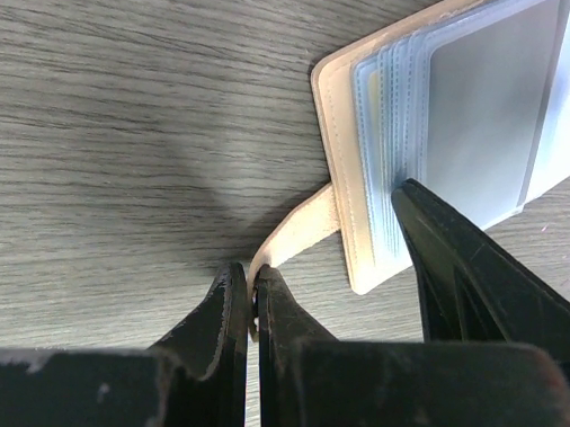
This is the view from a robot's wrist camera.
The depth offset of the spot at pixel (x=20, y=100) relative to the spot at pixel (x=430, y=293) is -53 mm.
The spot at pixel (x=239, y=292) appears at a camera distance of 114 mm.
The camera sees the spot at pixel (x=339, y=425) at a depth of 31 mm.
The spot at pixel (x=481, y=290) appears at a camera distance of 109 mm.
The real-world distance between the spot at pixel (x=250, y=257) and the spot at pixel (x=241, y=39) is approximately 72 mm.
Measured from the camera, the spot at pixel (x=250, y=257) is 151 mm away.
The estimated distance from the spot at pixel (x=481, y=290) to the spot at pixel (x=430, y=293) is 38 mm.
